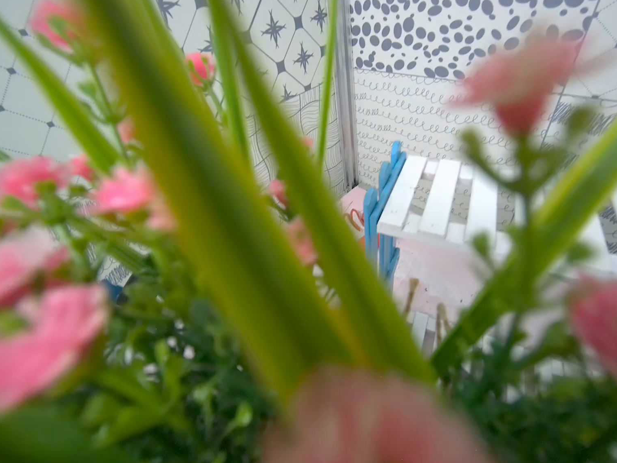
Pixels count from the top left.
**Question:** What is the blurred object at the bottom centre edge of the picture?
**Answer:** A pink flower

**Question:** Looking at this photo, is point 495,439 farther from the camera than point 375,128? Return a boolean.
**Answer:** False

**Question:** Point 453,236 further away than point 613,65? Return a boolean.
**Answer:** False

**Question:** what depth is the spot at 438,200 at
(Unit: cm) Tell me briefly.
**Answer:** Estimated at 21.9 centimeters.

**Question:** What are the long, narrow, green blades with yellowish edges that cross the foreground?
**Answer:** They are the leaves of a plant, possibly an artificial one.

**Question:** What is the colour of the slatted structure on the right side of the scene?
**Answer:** The slatted structure is white.

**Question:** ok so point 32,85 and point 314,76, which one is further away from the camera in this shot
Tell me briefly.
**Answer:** point 314,76

